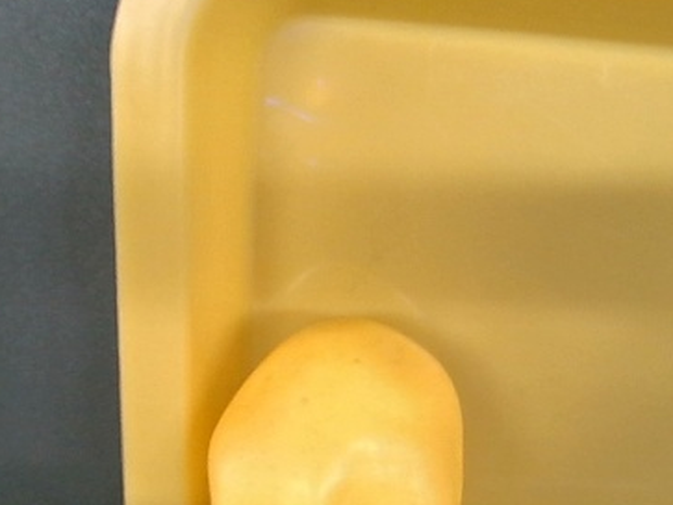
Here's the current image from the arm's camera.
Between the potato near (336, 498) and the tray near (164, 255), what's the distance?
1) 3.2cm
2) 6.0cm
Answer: 2
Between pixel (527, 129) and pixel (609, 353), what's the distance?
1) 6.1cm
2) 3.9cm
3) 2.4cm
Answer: 1
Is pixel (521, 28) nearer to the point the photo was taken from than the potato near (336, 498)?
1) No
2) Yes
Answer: 1
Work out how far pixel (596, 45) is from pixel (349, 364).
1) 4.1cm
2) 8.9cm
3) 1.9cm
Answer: 2
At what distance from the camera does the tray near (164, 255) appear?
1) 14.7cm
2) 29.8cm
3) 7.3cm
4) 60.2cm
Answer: 1
